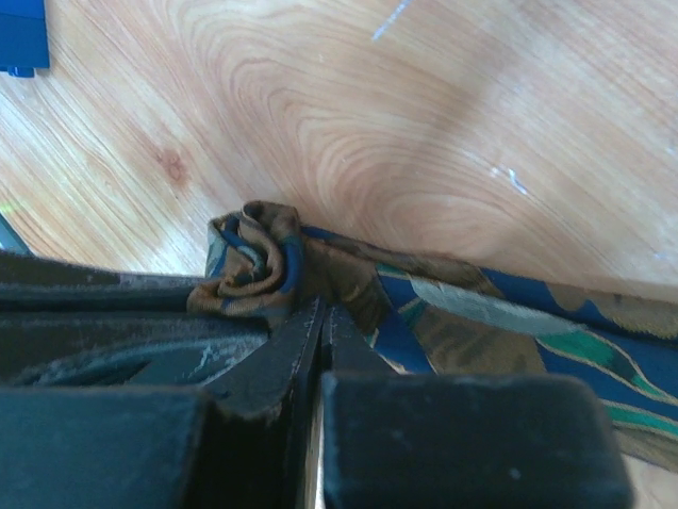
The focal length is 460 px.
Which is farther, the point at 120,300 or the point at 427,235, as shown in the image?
the point at 427,235

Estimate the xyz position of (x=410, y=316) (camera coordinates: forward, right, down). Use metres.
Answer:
(0.137, 0.021, 0.019)

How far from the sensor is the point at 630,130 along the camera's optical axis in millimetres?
104

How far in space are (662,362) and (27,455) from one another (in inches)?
5.02

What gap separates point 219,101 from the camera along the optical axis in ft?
0.521

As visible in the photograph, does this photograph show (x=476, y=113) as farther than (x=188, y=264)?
No

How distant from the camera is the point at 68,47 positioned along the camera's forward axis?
18.8 cm

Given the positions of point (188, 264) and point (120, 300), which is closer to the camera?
point (120, 300)

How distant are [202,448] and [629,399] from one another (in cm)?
11.7

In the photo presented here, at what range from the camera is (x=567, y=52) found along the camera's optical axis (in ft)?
0.348

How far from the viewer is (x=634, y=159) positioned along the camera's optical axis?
0.106 metres

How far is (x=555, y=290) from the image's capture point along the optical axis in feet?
0.397

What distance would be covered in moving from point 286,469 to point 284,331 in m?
0.047

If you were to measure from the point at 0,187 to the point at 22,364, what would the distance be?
21.5 centimetres

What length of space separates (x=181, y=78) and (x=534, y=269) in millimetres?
136

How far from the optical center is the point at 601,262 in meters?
0.115

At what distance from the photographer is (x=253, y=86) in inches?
5.92

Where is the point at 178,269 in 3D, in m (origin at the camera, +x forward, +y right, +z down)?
(0.195, -0.068, 0.007)

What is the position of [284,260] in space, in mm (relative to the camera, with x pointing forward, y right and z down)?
(137, -16, 2)

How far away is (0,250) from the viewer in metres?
0.096

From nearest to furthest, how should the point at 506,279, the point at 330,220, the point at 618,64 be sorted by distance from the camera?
1. the point at 618,64
2. the point at 506,279
3. the point at 330,220

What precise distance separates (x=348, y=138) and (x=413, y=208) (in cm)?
2.9

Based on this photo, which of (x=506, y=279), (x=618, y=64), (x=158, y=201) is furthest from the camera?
(x=158, y=201)
